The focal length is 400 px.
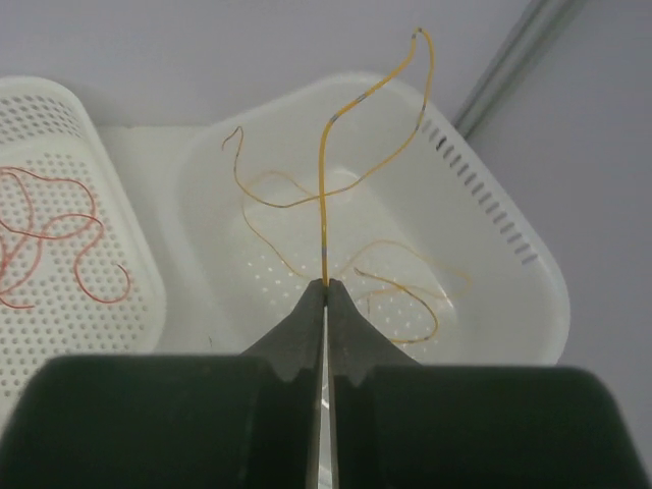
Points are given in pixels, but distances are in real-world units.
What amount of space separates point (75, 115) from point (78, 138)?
0.187ft

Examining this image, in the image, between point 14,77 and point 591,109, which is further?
point 14,77

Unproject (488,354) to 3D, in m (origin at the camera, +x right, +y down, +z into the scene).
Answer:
(0.161, 0.117, 0.418)

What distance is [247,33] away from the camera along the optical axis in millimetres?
444

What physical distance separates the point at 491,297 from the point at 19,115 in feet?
1.965

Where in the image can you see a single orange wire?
(323,173)

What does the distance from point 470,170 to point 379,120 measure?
128mm

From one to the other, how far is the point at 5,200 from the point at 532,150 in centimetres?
64.7

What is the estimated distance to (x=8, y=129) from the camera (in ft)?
1.601

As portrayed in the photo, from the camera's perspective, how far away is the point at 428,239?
528 millimetres

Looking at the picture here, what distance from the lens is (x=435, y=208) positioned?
0.500 m

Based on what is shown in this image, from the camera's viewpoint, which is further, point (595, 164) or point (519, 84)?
point (519, 84)

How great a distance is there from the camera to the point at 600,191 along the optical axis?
15.23 inches

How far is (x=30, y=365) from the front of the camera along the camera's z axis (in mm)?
432

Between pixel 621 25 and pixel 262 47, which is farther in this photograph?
pixel 262 47

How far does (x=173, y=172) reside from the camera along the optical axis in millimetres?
376

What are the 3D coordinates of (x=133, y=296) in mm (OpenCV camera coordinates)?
(-241, 67, 480)

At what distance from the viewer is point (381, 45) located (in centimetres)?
48.2
